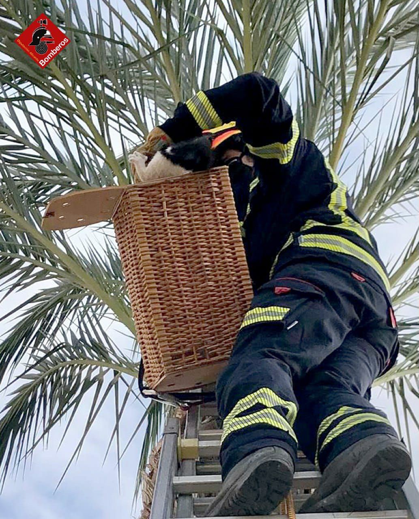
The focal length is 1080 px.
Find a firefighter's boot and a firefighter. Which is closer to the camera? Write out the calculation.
Firefighter's boot: pixel (361, 476), depth: about 246.4 cm
Firefighter: pixel (296, 315), depth: about 276.9 cm
Depths: 246.4 < 276.9
Answer: firefighter's boot
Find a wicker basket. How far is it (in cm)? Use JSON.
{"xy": [184, 275], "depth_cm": 301.7}
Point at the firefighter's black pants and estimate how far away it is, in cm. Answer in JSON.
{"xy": [307, 365], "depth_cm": 274.9}
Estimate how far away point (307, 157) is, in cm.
317.9
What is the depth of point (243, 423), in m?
2.548
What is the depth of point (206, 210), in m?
3.059
